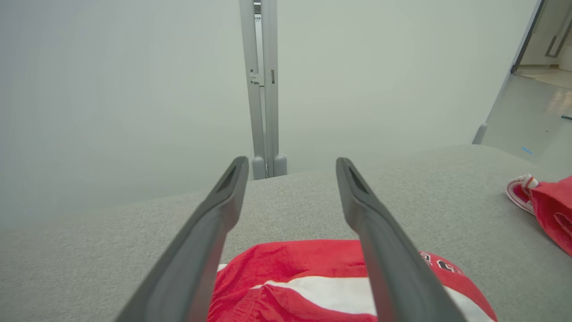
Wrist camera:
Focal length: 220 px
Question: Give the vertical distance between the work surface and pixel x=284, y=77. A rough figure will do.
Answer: 0.13 m

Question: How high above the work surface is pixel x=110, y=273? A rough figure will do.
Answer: 0.00 m

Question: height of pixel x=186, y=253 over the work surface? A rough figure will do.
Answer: 0.17 m

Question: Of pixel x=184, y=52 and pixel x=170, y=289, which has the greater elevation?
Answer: Pixel x=184, y=52

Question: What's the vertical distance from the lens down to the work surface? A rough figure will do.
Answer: 0.23 m

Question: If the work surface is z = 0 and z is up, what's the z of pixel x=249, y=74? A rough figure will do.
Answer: 0.14 m

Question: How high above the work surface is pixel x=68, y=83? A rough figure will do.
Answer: 0.15 m

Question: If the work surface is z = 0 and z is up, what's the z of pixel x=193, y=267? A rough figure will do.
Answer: 0.17 m

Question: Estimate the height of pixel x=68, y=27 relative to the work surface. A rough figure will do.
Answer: 0.26 m

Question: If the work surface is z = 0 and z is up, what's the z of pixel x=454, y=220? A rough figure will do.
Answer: 0.00 m

